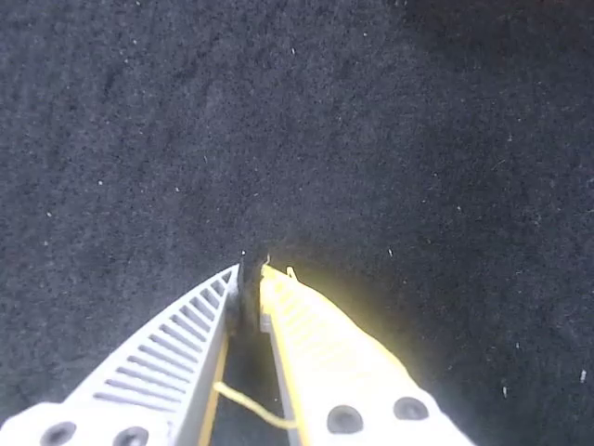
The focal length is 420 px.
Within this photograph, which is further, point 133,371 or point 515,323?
point 515,323

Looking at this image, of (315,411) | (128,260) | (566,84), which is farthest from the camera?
(566,84)

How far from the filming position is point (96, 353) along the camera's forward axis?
0.408 ft

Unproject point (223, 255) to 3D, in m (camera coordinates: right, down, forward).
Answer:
(-0.020, 0.011, 0.131)

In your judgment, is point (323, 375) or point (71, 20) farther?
point (71, 20)

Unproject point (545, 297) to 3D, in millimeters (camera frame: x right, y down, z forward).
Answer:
(85, 26, 139)

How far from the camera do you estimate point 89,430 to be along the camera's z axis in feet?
0.218

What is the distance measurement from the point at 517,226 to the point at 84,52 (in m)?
0.153

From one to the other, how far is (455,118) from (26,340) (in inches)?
5.99

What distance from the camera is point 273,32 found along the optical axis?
14.4 cm

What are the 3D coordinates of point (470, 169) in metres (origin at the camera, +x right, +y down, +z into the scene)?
(0.062, -0.016, 0.143)

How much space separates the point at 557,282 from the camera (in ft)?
0.459

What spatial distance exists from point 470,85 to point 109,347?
145mm

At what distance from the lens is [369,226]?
0.450 feet

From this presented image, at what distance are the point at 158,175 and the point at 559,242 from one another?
13.4cm

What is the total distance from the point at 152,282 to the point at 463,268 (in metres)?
0.099

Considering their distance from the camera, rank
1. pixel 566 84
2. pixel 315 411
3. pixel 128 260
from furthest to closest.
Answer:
pixel 566 84, pixel 128 260, pixel 315 411

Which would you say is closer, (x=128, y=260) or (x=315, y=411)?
(x=315, y=411)

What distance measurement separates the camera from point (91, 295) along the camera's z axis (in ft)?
0.413

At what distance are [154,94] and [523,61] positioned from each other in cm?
12.8

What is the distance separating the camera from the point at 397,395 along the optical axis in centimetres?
7.6

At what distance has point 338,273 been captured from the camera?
0.134m

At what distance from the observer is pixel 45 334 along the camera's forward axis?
12.3cm
